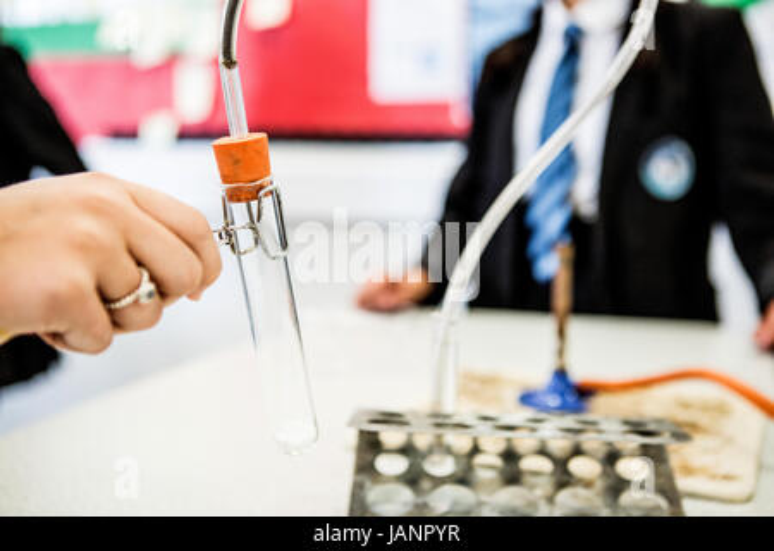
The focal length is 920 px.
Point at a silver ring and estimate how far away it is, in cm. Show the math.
Position in the image: (138, 293)
Opposite edges: (107, 309), (153, 283)
Size in the image = √((153 − 107)² + (309 − 283)²) = 53 px
Real size ≈ 2.5 cm
Depth = focal length × real size / size in the image = 920 × 2.5 / 53 = 43.4 cm
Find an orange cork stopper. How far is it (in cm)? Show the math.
Position in the image: (243, 166)
Opposite edges: (243, 202), (245, 136)
Size in the image = √((245 − 243)² + (202 − 136)²) = 66 px
Real size ≈ 3.0 cm
Depth = focal length × real size / size in the image = 920 × 3.0 / 66 = 41.8 cm
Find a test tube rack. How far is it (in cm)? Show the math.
Position in the image: (511, 465)
Opposite edges: (356, 462), (669, 469)
Size in the image = √((669 − 356)² + (469 − 462)²) = 313 px
Real size ≈ 17.7 cm
Depth = focal length × real size / size in the image = 920 × 17.7 / 313 = 52.0 cm
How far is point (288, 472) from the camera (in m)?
0.580
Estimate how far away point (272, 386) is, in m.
0.506
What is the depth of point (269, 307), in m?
0.474
